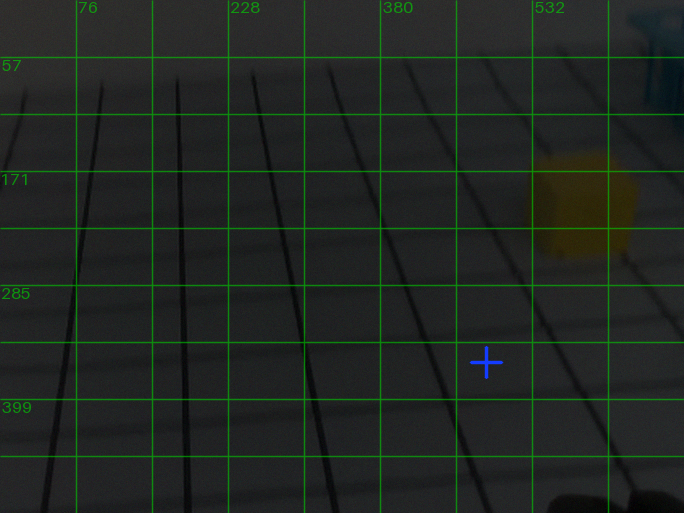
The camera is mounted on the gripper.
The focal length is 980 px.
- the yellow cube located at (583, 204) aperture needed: 0.049 m
